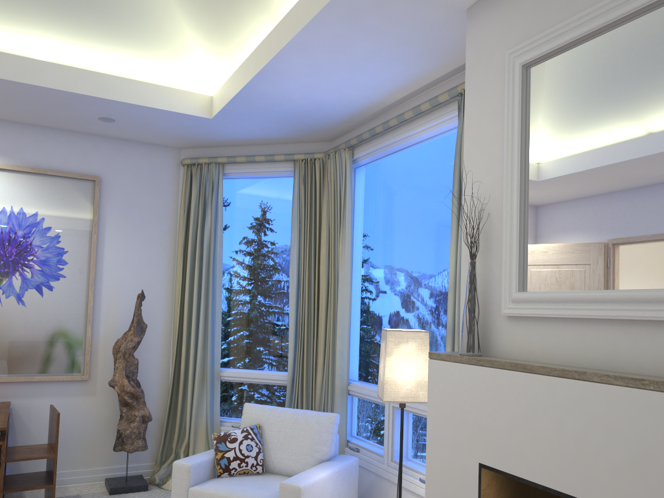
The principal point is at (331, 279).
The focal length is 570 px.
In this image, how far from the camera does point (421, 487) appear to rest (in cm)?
298

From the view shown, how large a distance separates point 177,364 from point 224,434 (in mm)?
1255

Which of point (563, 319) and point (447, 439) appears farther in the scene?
point (447, 439)

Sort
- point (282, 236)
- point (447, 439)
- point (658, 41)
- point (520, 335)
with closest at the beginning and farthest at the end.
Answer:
point (658, 41) < point (520, 335) < point (447, 439) < point (282, 236)

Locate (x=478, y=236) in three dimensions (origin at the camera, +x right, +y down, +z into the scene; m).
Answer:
(0.53, -0.16, 2.09)

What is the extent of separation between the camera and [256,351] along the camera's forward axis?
427 centimetres

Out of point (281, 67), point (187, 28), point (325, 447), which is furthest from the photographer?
point (187, 28)

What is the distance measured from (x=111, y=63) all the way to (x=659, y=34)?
3.05 meters

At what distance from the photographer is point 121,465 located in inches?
165

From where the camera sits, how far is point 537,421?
68.5 inches

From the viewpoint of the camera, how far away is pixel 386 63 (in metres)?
2.81

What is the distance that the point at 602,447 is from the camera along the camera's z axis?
1.54 meters

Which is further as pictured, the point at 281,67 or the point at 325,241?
the point at 325,241

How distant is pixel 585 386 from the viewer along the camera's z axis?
160 cm

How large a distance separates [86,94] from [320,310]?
1.98m

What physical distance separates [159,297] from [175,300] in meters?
0.12

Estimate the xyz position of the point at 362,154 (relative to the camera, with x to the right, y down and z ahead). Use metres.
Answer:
(0.20, -0.81, 3.72)

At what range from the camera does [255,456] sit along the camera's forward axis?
126 inches

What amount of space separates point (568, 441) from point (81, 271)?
352cm

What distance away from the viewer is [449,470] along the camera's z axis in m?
2.08

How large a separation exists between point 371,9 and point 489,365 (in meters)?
1.48

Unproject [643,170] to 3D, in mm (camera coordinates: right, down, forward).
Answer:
(856, -299, 1577)

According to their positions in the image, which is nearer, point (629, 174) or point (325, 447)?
point (629, 174)
